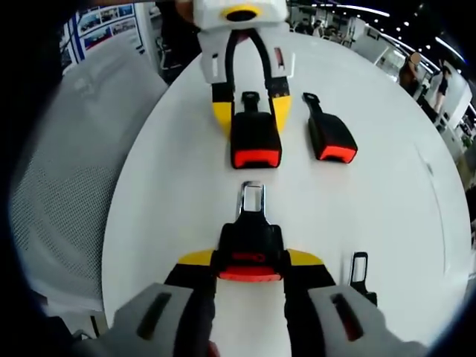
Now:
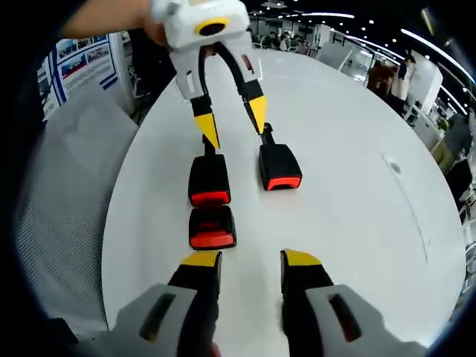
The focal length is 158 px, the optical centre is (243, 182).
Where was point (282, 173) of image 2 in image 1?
[338, 143]
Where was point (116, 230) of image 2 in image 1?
[130, 190]
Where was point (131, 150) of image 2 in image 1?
[159, 106]
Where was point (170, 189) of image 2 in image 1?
[204, 145]
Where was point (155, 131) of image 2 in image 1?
[189, 89]
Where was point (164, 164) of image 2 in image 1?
[198, 120]
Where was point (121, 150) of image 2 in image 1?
[147, 107]
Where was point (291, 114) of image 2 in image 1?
[336, 93]
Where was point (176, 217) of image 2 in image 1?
[209, 177]
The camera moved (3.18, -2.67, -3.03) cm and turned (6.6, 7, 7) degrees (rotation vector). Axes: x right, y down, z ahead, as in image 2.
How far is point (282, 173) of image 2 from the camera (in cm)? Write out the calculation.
In image 1: (338, 143)
Lens distortion: too large to triangulate
Depth by eye ≈ 19.7 cm
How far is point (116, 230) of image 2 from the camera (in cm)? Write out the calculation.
In image 1: (130, 190)
Lens distortion: too large to triangulate
Depth by eye ≈ 17.1 cm
